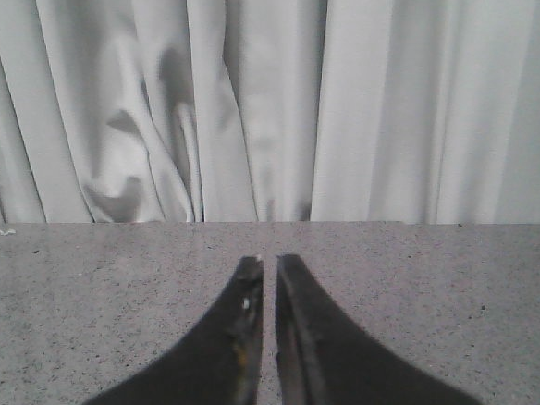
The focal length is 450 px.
Operator: Estimate depth: the surface at 38,298. No need to be exact.
Robot: approximately 49 cm
Operator: Where in the image do you see the pale curtain, and how far from the camera (in cm)?
Robot: 267,98, 61 cm
Operator: Estimate the camera's range to the surface at 165,336. No need to be exact.
Robot: approximately 43 cm
